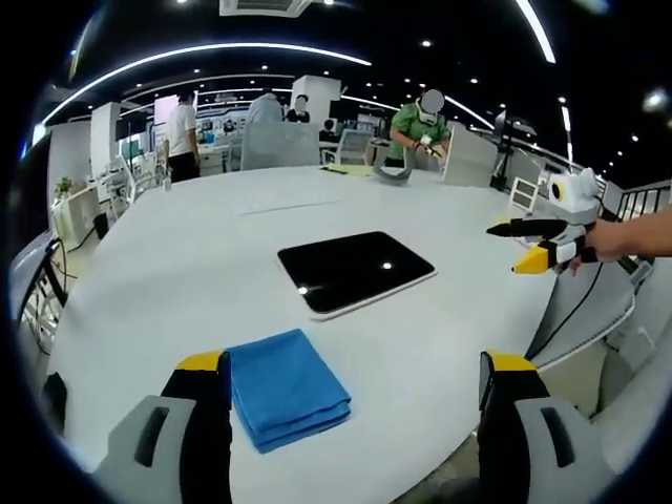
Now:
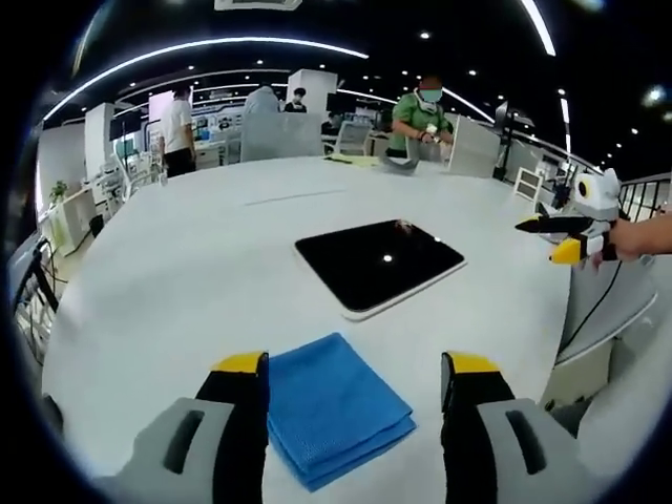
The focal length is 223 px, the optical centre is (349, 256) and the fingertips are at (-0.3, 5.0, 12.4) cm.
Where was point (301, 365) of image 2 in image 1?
[266, 353]
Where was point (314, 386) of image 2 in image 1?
[274, 371]
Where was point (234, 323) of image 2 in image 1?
[218, 320]
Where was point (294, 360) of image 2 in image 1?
[260, 348]
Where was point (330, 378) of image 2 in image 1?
[287, 366]
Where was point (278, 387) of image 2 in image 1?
[244, 371]
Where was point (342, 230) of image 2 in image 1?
[323, 241]
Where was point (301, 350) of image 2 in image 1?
[267, 340]
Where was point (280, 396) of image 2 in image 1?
[245, 378]
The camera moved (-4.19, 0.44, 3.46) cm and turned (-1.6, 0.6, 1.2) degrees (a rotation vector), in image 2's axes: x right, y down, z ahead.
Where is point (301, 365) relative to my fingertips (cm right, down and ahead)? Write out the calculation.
Same point in image 1: (266, 353)
Lens distortion: too large to triangulate
Depth ≈ 15.2 cm
Right of the camera ≈ -3.6 cm
Down from the camera ≈ 8.3 cm
Offset = (right, down, depth) - fingertips = (-3.6, 8.3, 15.2) - (-0.3, 5.0, 12.4) = (-3.3, 3.3, 2.8) cm
Is that point where the fingertips would close? no
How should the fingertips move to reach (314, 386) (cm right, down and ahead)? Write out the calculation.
Same point in image 1: (274, 371)
Lens distortion: too large to triangulate
Depth ≈ 14.0 cm
Right of the camera ≈ -2.5 cm
Down from the camera ≈ 9.4 cm
Offset = (right, down, depth) - fingertips = (-2.5, 9.4, 14.0) - (-0.3, 5.0, 12.4) = (-2.2, 4.4, 1.6) cm
Is that point where the fingertips would close? no
